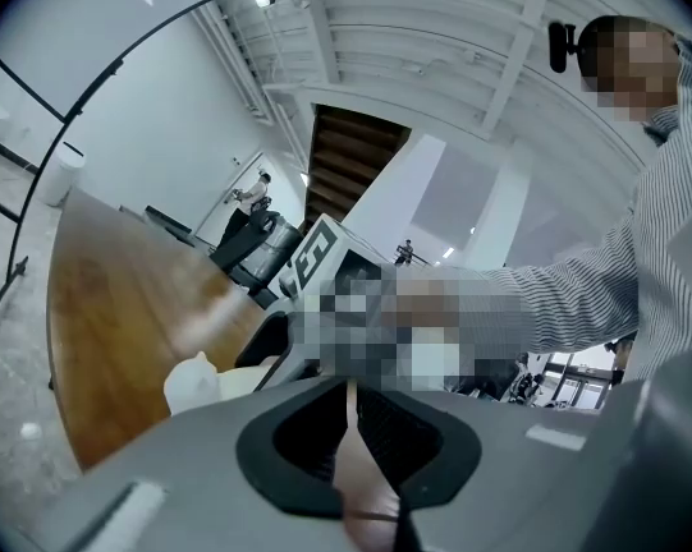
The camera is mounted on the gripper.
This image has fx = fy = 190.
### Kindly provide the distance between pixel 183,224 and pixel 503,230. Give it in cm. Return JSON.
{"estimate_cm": 417}

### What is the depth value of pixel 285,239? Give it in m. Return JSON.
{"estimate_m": 2.48}

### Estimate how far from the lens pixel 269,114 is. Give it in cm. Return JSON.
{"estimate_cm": 249}

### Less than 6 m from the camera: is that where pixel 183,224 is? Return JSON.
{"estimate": true}

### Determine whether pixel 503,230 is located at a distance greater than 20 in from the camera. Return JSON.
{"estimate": true}

